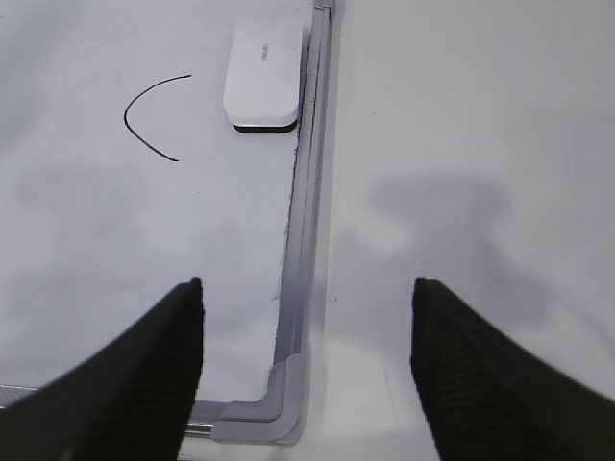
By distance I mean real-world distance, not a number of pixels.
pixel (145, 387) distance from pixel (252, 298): 22.9 cm
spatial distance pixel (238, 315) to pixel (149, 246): 8.7 cm
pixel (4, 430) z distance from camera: 6.4 cm
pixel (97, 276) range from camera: 32.3 cm
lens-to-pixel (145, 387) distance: 8.2 cm
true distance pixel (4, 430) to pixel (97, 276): 28.0 cm
